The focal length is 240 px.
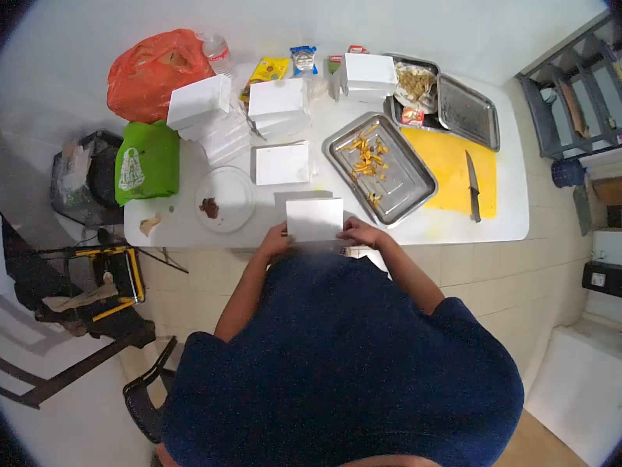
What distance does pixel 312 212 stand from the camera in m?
0.68

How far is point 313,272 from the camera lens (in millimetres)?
574

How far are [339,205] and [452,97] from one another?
2.214 feet

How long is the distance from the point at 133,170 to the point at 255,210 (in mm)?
490

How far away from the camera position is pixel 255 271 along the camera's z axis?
540mm

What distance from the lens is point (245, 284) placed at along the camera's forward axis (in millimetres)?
526

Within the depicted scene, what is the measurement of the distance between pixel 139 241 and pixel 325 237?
734mm

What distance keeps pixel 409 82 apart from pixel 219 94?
702 mm

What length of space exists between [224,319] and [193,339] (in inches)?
3.34

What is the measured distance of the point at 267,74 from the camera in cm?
74.2

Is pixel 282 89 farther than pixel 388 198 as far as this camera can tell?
No

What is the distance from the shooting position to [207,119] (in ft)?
1.86

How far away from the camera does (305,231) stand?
27.16 inches

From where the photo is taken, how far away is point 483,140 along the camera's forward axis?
0.76 m

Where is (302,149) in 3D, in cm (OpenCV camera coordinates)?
(-2.8, -25.6, 69.7)

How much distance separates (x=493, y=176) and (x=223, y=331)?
1067mm

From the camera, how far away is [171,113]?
496 mm

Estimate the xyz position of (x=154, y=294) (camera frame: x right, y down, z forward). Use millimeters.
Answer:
(-1246, 481, 1557)

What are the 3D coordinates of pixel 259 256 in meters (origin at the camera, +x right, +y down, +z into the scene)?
(-0.128, 0.057, 0.584)
